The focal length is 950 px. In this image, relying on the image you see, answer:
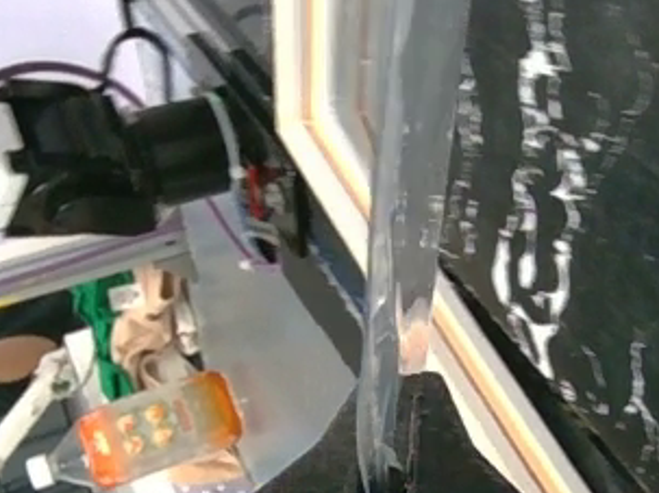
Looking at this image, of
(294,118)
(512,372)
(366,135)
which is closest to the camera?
(512,372)

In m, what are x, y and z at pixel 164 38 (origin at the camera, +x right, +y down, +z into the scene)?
(-0.127, -0.164, 0.773)

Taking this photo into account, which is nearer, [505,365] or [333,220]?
[505,365]

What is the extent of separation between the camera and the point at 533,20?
0.26m

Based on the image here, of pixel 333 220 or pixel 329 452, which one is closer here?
pixel 329 452

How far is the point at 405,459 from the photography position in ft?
0.33

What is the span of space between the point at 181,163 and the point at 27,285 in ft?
1.32

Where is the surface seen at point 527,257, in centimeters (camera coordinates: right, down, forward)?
(6.6, 0.4, 30.7)

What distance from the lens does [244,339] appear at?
82.3cm

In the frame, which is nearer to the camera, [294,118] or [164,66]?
[294,118]

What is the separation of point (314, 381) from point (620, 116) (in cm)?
41.9

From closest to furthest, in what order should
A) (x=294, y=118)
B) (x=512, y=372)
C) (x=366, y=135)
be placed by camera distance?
(x=512, y=372)
(x=366, y=135)
(x=294, y=118)

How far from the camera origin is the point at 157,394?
0.94m

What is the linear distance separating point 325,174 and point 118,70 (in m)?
0.50

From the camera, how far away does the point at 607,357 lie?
27.5 centimetres

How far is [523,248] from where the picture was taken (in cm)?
30.7

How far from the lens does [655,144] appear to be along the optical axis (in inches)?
8.95

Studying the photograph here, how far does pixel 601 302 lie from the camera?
10.62 inches

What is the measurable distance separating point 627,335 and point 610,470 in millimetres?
58

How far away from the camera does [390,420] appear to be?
114 millimetres

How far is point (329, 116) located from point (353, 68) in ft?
0.13

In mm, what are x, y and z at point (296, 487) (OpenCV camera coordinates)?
(-3, 24, 95)

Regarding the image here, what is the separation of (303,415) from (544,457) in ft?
1.28
